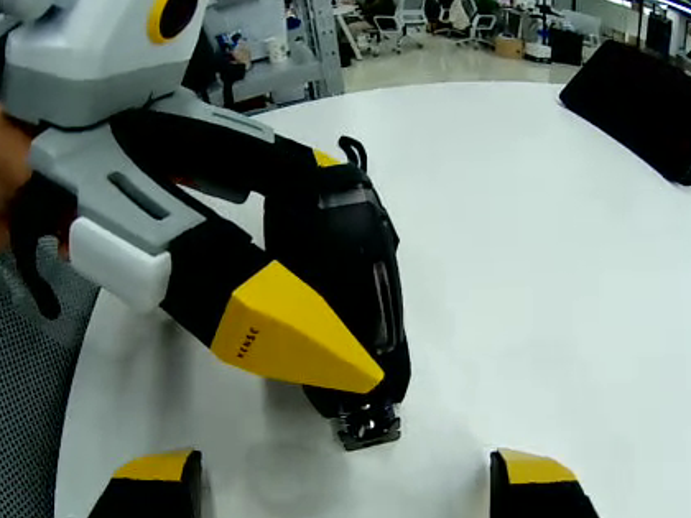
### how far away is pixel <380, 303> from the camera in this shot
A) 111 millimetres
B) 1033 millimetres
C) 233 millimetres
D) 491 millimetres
A) 111 millimetres

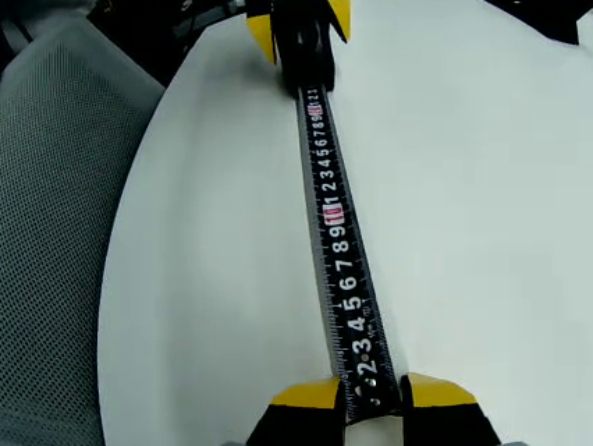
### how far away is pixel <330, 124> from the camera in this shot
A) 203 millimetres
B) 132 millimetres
A) 203 millimetres

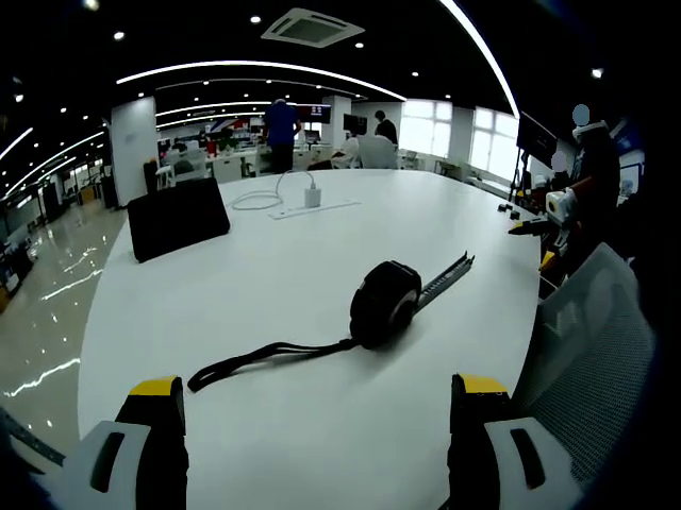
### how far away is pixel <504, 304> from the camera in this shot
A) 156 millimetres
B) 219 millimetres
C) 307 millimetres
C) 307 millimetres

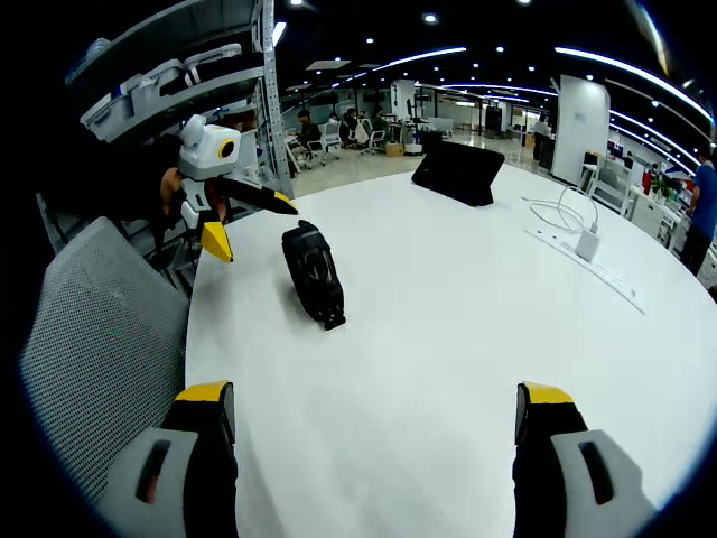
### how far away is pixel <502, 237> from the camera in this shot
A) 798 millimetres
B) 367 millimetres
B) 367 millimetres

